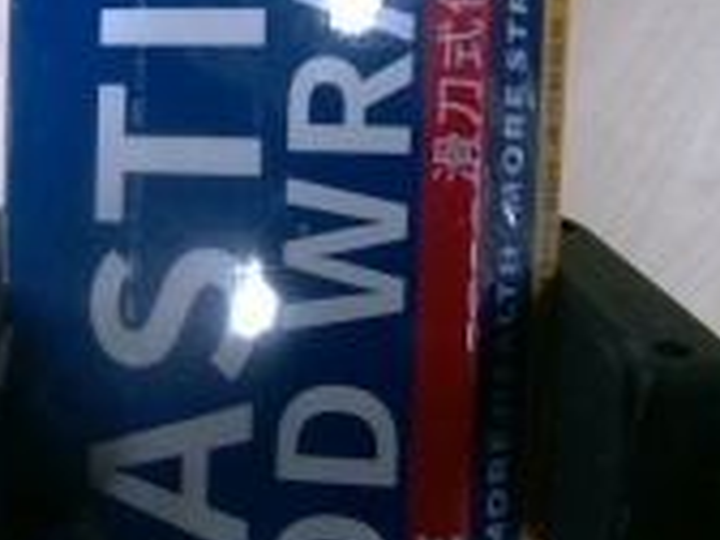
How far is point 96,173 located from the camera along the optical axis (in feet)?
0.26

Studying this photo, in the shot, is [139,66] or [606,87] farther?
[606,87]

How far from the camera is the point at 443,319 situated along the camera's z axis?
8.3 centimetres

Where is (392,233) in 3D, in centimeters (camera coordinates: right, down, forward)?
(0.2, -0.3, 8.2)

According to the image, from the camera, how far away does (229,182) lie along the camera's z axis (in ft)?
0.26

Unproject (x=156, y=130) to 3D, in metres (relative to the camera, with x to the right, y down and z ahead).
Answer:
(-0.018, -0.012, 0.079)

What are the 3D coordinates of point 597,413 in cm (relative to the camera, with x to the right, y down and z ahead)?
(1.9, 1.2, 8.2)

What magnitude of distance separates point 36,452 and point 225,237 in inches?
1.02

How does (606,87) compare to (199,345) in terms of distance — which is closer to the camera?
(199,345)

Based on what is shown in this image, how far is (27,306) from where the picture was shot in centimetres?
8.0

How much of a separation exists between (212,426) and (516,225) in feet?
0.10

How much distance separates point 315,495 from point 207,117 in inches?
1.33

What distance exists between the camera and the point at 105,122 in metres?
0.08

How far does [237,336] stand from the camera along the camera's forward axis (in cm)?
8.1

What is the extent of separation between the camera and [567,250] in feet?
0.31

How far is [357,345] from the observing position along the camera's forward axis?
0.268 feet

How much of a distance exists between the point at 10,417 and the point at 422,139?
0.04 meters

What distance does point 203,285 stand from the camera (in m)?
0.08

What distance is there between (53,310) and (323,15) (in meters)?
0.04
